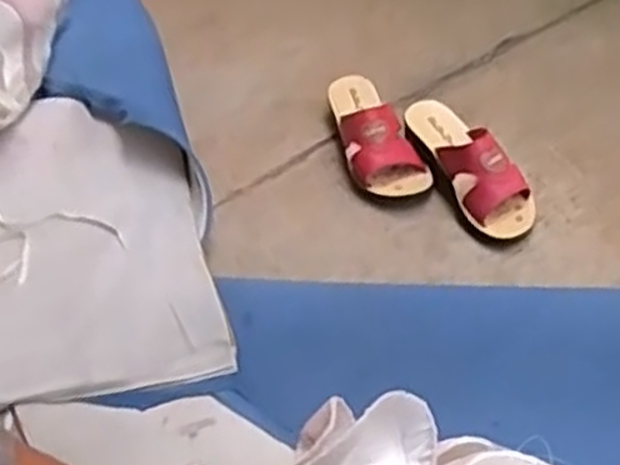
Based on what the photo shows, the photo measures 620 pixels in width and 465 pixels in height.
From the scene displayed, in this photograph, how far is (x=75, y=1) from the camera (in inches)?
50.83

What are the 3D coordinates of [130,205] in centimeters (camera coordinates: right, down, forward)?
(-21.7, -2.9, 110.3)

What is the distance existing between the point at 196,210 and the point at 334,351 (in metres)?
0.248

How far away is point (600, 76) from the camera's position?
1192mm

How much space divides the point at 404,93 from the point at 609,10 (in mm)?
329

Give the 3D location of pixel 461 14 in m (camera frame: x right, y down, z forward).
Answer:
(0.224, -0.313, 1.317)

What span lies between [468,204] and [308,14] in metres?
0.482

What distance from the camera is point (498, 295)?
905 mm

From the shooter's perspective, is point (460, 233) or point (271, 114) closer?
point (460, 233)

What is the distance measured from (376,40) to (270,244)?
0.403m

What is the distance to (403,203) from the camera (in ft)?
3.513

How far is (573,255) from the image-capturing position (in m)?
1.001

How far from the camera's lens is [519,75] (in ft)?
3.971

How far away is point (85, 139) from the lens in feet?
3.909

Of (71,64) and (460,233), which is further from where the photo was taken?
(71,64)

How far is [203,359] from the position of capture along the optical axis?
0.951 metres

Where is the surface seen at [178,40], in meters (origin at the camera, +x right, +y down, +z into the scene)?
(-0.188, -0.272, 1.338)

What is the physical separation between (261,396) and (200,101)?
49.4 centimetres

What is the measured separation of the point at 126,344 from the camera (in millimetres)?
973

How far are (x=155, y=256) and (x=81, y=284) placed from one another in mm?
96
